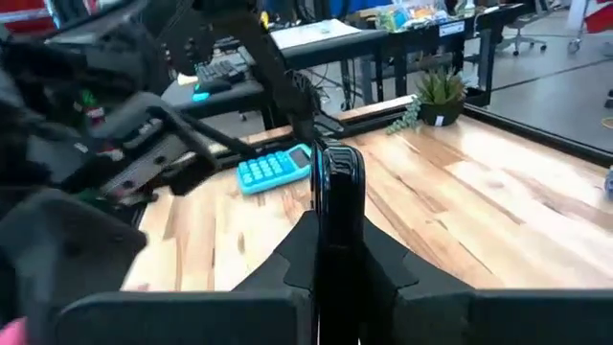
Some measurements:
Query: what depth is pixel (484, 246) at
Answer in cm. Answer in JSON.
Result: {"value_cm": 37.4}
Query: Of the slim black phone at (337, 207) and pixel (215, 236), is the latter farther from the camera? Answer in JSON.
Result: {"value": true}
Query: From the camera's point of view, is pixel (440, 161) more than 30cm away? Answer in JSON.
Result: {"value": true}
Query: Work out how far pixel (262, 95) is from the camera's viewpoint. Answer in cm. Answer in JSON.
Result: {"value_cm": 103.8}
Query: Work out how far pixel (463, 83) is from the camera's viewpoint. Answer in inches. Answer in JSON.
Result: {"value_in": 26.7}
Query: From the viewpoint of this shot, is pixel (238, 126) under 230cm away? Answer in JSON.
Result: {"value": true}
